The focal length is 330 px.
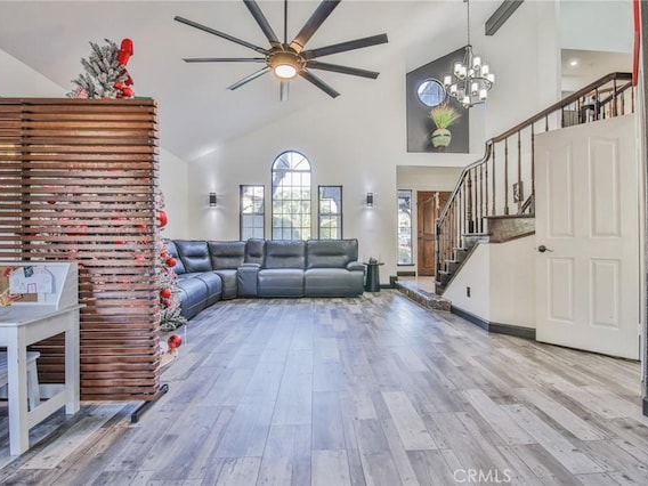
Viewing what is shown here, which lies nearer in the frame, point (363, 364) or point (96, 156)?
point (96, 156)

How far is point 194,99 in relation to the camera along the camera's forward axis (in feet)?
14.8

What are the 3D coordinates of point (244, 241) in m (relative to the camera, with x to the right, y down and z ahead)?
(-1.56, -0.04, 6.50)

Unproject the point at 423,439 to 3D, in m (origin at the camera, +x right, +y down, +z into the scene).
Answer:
(0.48, 0.94, 1.54)

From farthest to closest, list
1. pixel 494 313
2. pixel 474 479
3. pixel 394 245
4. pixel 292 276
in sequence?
pixel 394 245
pixel 292 276
pixel 494 313
pixel 474 479

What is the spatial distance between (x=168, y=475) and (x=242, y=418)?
0.47 metres

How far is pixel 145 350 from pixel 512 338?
3.17 meters

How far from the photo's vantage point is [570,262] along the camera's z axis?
2.81 metres

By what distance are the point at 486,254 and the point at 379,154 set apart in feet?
12.4

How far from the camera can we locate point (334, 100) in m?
6.57

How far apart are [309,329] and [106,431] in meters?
2.13

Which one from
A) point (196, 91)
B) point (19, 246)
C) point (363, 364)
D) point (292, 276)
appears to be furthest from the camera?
point (292, 276)

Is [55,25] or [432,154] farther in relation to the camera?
[432,154]

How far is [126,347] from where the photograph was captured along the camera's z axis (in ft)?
6.32

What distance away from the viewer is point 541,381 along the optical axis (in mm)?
2160

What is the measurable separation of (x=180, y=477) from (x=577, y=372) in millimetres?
2616

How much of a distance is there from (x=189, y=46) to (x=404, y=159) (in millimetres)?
4436

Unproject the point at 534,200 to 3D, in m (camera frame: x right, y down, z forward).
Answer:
(2.08, -0.42, 3.13)

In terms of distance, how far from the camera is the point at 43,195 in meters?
1.89

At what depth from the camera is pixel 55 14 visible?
8.36 feet

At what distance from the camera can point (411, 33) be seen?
5.20m

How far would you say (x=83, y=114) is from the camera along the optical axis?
6.20 ft
